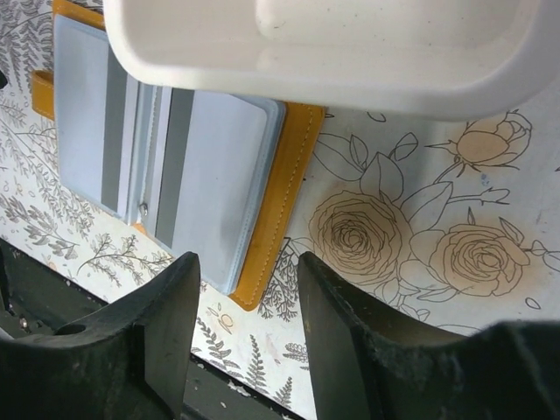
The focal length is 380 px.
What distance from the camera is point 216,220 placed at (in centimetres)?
16.8

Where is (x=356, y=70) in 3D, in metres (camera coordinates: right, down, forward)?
(0.015, -0.027, 0.074)

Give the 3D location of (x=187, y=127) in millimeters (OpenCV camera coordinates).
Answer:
(-39, -35, 159)

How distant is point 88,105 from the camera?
0.612ft

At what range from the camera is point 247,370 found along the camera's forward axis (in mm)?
206

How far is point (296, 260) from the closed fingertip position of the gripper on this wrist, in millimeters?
26

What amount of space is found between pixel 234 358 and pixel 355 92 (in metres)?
0.176

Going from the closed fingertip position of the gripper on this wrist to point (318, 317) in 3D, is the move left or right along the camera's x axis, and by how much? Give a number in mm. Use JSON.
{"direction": "right", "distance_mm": 23}

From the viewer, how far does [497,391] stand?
3.6 centimetres

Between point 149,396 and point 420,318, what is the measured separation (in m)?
0.107

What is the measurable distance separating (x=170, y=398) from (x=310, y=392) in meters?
0.110

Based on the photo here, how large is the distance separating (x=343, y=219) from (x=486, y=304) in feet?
0.184

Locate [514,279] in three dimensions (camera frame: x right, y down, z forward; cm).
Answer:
(7.5, 2.2, 12.6)

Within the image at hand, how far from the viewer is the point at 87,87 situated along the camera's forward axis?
0.603 ft

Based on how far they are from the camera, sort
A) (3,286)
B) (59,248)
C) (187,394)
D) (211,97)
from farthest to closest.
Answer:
(3,286)
(59,248)
(187,394)
(211,97)

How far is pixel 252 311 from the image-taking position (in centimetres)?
18.9

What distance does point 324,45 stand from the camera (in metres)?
0.128

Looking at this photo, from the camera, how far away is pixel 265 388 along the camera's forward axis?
7.96 inches

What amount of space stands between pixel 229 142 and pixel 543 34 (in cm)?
11.2

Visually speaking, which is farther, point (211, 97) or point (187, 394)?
point (187, 394)

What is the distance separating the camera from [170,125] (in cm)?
16.4

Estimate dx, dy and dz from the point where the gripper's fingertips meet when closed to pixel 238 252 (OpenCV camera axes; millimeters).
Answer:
(-6, -1, 21)

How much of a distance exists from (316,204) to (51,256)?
23.5 centimetres

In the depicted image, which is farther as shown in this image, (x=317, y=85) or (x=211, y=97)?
(x=211, y=97)

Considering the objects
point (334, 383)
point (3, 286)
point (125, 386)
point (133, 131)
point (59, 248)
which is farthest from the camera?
point (3, 286)

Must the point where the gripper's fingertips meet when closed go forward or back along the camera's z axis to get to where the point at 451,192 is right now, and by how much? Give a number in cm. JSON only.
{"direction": "back", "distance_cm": 2.1}

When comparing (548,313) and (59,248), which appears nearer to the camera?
(548,313)
